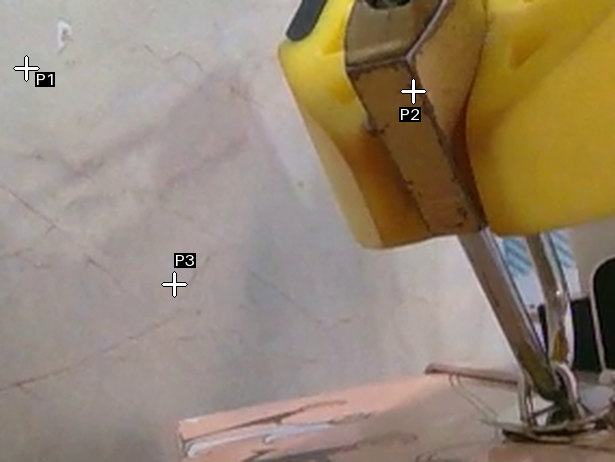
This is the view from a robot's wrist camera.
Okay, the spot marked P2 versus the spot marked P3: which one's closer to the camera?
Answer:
The spot marked P2
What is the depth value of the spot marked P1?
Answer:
0.210 m
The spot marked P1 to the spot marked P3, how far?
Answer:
0.074 m
